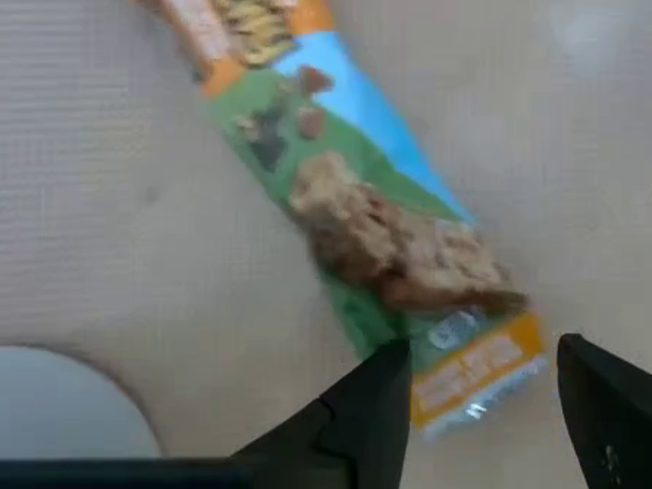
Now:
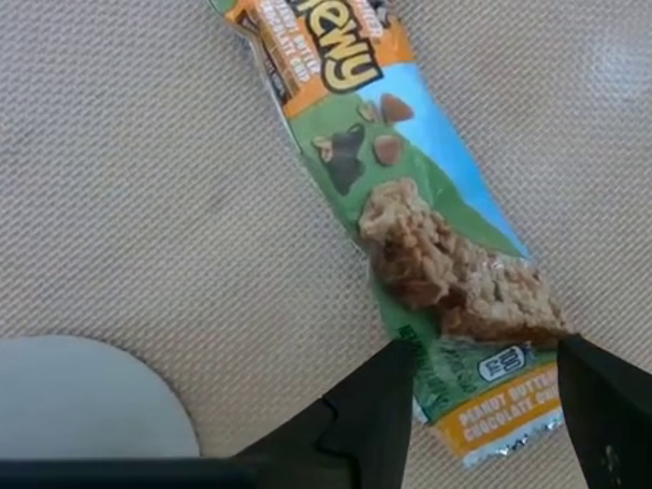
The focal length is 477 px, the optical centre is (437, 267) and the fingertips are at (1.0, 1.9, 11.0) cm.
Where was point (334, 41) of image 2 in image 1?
[243, 14]
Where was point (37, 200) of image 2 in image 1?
out of view
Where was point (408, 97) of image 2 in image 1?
[329, 67]
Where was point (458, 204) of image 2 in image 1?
[390, 172]
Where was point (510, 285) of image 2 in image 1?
[451, 251]
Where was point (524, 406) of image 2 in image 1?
[481, 371]
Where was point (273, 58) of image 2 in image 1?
[179, 36]
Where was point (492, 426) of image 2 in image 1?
[449, 394]
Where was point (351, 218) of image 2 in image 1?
[281, 196]
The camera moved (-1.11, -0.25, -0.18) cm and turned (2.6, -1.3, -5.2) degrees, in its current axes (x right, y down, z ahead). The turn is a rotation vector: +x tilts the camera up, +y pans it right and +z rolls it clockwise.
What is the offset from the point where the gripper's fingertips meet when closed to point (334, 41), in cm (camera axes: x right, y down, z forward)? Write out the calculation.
Match in image 1: (243, 14)
Lens distortion: small
Corrected for the turn = (243, 14) rotated by (-2.6, 1.3, 5.2) degrees = (282, 28)
Parallax in x = 282 - 334 = -52 px
Pixels from centre = 282 - 437 = -155 px
Depth = (focal length · move right - pixels from centre · move ahead) / parallax = (477 · (-1.11) - (-155) · (-0.18)) / (-52) = (-529.47 - 27.9) / (-52) = -557.37 / (-52) = 10.7 cm
Right of the camera = (x - centre x) · depth / focal length = (334 - 437) · 10.7 / 477 = -2.3 cm
Down from the camera = (y - centre y) · depth / focal length = (41 - 267) · 10.7 / 477 = -5.1 cm
From the fingertips = (right, down, depth) - fingertips = (-2.3, -5.1, 10.7) - (1.0, 1.9, 11.0) = (-3.3, -7.0, -0.3) cm
Would the fingertips close on that exact spot? no
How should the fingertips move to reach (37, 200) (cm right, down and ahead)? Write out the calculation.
Match in image 1: out of view, so can't triangulate
Estimated depth ≈ 12.0 cm
Right of the camera = (x - centre x) · depth / focal length = (37 - 437) · 12.0 / 477 = -10.1 cm
Down from the camera = (y - centre y) · depth / focal length = (200 - 267) · 12.0 / 477 = -1.7 cm
From the fingertips = (right, down, depth) - fingertips = (-10.1, -1.7, 12.0) - (1.0, 1.9, 11.0) = (-11.1, -3.6, 1.0) cm
Would the fingertips close on that exact spot? no
